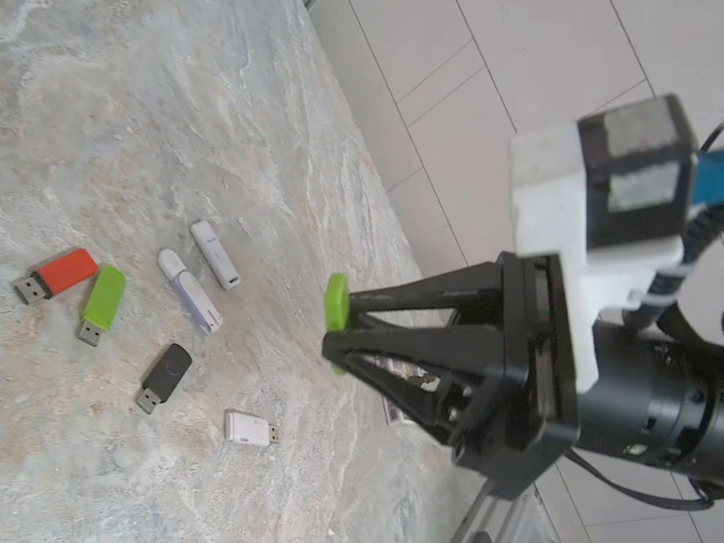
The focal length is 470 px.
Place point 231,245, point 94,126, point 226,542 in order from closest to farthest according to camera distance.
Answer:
point 226,542 < point 94,126 < point 231,245

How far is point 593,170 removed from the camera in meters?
0.151

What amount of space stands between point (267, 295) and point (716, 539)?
0.651 meters

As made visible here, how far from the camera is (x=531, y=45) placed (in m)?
0.669

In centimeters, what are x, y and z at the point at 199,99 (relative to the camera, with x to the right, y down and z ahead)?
(-15.6, -14.9, 44.2)

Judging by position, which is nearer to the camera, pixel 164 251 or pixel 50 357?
pixel 50 357

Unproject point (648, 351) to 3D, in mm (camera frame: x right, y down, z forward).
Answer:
(113, 33, 211)

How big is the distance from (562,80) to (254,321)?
49.5 cm

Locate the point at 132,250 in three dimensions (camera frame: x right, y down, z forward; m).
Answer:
(-0.162, -0.014, 0.307)

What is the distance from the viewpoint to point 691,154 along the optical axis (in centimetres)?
15.0

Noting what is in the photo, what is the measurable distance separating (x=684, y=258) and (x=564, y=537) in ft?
2.236

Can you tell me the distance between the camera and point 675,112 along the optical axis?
0.159 meters

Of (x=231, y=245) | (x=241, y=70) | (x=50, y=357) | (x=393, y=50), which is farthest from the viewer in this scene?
(x=393, y=50)

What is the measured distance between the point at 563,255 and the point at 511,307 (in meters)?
0.051

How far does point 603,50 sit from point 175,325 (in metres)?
0.582

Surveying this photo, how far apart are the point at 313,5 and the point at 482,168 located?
35.2 cm

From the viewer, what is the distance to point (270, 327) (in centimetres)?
39.1

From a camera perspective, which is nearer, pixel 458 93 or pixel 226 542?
pixel 226 542

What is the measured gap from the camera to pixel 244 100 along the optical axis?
50.4 cm

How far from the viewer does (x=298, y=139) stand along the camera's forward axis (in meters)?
0.565

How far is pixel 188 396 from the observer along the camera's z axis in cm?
29.3

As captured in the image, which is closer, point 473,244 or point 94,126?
point 94,126

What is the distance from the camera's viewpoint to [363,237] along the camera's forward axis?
0.594 m
